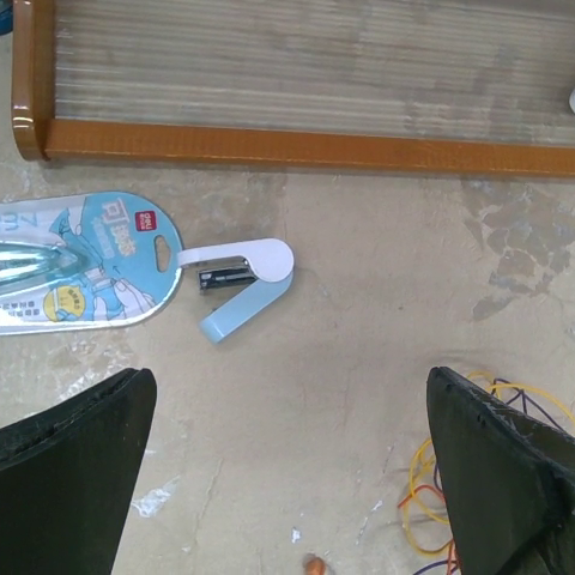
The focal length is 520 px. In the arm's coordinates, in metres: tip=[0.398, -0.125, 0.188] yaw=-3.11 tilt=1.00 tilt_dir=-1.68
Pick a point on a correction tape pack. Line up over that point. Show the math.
Correction tape pack: at (30, 266)
Spot straight below the gripper: (239, 376)
Offset right in the picture ≈ -0.117 m
Offset up in the picture ≈ 0.059 m
Picture right, in the arm's axes = (cos(yaw), sin(yaw)) = (cos(-3.11), sin(-3.11)) = (-1.000, -0.032)
Picture up, in the arm's axes = (-sin(yaw), cos(yaw)) = (0.032, -1.000)
Move = offset right × picture right + offset up × picture up = -0.117 × (-1.000, -0.032) + 0.059 × (0.032, -1.000) = (0.119, -0.055) m
Target = tip + move = (0.398, -0.125) + (0.119, -0.055) = (0.517, -0.180) m
Length of the move = √(0.119² + (-0.055)²) = 0.131 m
Lined up to begin with (within 0.02 m)? 0.131 ≥ 0.02, so no
